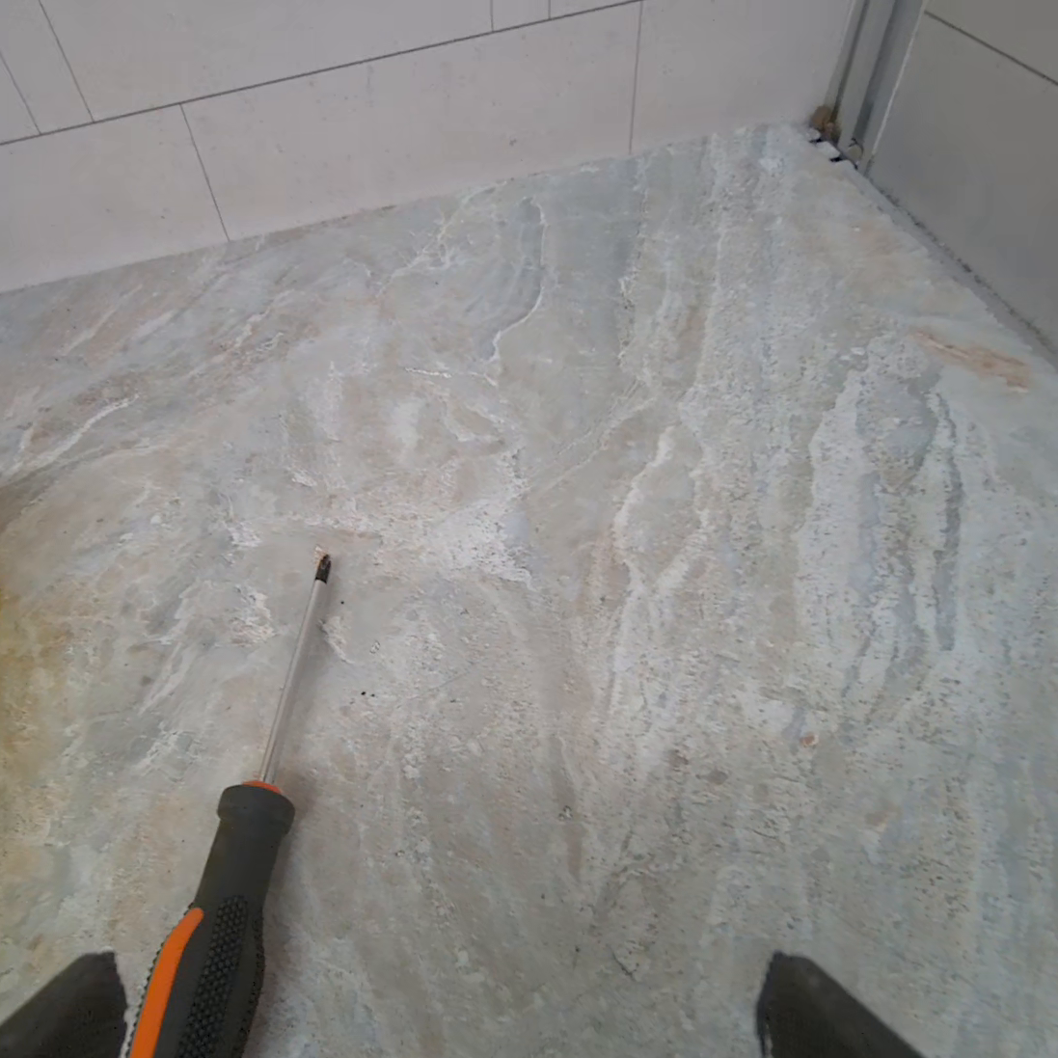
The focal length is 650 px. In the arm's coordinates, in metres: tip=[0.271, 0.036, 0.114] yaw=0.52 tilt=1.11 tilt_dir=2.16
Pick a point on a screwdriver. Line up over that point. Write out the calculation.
Screwdriver: pixel (211, 958)
Where the gripper would land: (491, 1047)
Gap right in the picture ~ -0.074 m
Gap up in the picture ~ 0.019 m
Picture right, in the arm's axes = (cos(yaw), sin(yaw)) = (cos(0.52), sin(0.52)) = (0.868, 0.497)
Picture up, in the arm's axes = (-sin(yaw), cos(yaw)) = (-0.497, 0.868)
Move = gap right * picture right + gap up * picture up = -0.074 * (0.868, 0.497) + 0.019 * (-0.497, 0.868) = (-0.074, -0.020) m
New position = tip + move = (0.271, 0.036) + (-0.074, -0.020) = (0.197, 0.016) m
Distance to move = sqrt((-0.074)**2 + (-0.020)**2) = 0.077 m
Lined up to begin with (within 0.02 m)? 0.077 >= 0.02, so no
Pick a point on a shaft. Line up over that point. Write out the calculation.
Shaft: pixel (320, 584)
Where the gripper would land: (491, 1047)
Gap right in the picture ~ -0.059 m
Gap up in the picture ~ 0.146 m
Picture right, in the arm's axes = (cos(yaw), sin(yaw)) = (cos(0.52), sin(0.52)) = (0.868, 0.497)
Picture up, in the arm's axes = (-sin(yaw), cos(yaw)) = (-0.497, 0.868)
Move = gap right * picture right + gap up * picture up = -0.059 * (0.868, 0.497) + 0.146 * (-0.497, 0.868) = (-0.124, 0.097) m
New position = tip + move = (0.271, 0.036) + (-0.124, 0.097) = (0.147, 0.133) m
Distance to move = sqrt((-0.124)**2 + 0.097**2) = 0.157 m
Lined up to begin with (within 0.02 m)? 0.157 >= 0.02, so no
